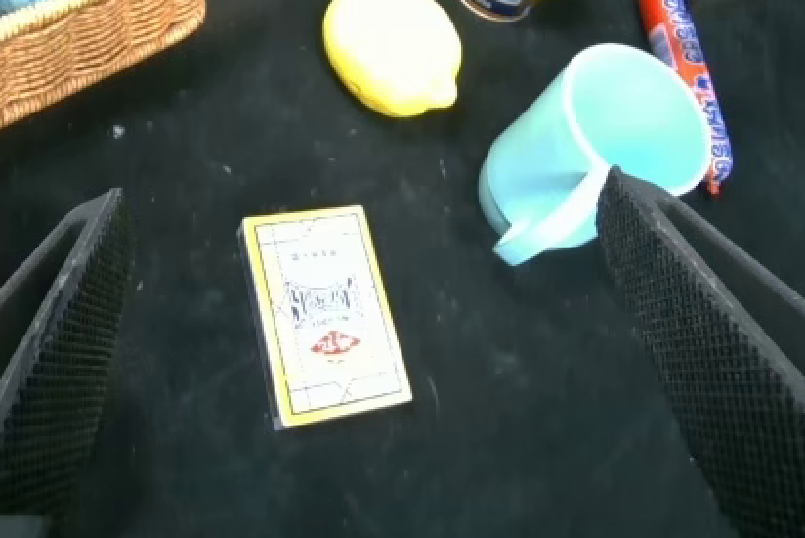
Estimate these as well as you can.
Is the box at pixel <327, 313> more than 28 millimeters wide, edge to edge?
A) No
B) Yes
B
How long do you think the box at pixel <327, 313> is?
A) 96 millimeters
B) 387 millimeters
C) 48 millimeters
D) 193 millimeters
A
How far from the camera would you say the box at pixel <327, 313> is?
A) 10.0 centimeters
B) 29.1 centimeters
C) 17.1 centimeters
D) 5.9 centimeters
B
